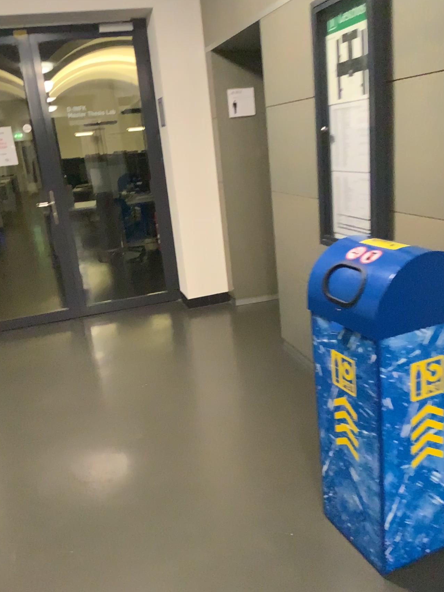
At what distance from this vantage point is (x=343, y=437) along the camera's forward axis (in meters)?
1.85

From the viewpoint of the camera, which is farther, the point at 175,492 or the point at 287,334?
the point at 287,334

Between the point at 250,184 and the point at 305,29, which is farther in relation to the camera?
the point at 250,184

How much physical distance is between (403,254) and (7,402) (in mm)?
2658

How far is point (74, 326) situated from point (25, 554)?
2.68m

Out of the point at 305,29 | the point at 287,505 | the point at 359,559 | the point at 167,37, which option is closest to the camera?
the point at 359,559

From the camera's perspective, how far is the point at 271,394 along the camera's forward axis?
3.13 meters

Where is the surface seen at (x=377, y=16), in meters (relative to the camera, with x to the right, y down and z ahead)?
(0.61, -1.09, 2.14)

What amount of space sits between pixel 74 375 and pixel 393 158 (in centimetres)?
243

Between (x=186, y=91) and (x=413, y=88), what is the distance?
110 inches

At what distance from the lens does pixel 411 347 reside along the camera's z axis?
5.15 feet

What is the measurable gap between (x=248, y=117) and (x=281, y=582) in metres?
3.49

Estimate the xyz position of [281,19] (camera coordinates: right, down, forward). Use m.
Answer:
(0.34, -1.56, 3.09)

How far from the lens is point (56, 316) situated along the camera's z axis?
16.1ft

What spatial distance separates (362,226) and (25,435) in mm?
2064

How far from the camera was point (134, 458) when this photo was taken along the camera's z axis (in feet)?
8.62

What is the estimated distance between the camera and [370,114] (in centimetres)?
235

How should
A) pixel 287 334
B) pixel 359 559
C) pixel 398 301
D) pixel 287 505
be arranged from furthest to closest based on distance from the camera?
pixel 287 334 → pixel 287 505 → pixel 359 559 → pixel 398 301

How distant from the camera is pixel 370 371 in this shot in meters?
1.70

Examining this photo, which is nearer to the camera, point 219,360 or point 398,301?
point 398,301

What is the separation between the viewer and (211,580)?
186 centimetres

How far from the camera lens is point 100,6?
13.5ft

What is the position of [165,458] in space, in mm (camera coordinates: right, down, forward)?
(-269, 775, 2605)
